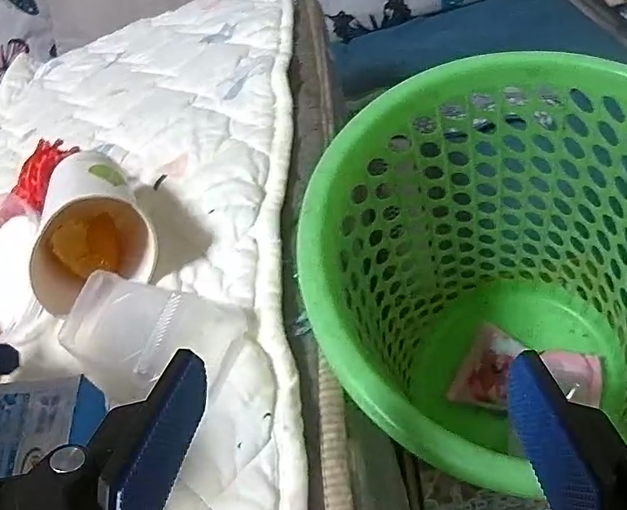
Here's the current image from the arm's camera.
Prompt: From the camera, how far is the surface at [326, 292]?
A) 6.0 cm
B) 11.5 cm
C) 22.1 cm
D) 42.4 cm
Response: C

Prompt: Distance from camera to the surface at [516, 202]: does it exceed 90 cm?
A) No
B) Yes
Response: A

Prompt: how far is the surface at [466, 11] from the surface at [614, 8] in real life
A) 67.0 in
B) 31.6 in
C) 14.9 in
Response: C

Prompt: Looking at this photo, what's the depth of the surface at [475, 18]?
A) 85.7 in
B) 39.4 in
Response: B

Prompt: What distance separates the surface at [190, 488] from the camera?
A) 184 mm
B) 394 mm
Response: A

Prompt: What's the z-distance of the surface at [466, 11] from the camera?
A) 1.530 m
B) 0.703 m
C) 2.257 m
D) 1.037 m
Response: D

